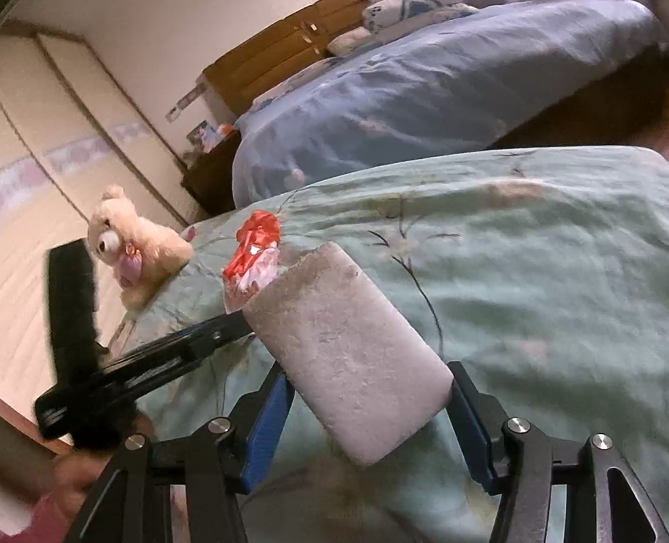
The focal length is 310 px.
Tell me how far into the scene pixel [237, 133] sits, measured from the camera. I need it in centimeters.
192.7 centimeters
Tell me how far into the scene pixel [144, 119] sits, measured from the camera. I need it in centimeters.
189.9 centimeters
Tell me how far into the scene pixel [192, 353] sits, measured from the camera. I need it in centimeters.
15.3 centimeters
Tell me how far into the scene the white foam block located at [350, 353] sits, measured from the camera. I need it in centimeters.
10.7 centimeters
Tell me how far into the scene pixel [349, 490] sits, measured from the camera. I need it in centimeters.
11.4 centimeters
Tell me how far into the scene pixel [161, 436] sits, measured from the camera. I need it in centimeters.
21.8 centimeters
Tell me the distance from the viewpoint to pixel [591, 104]. I need it in centimeters.
51.8 centimeters
Distance of pixel [415, 283] from the lens in centimeters?
17.4 centimeters
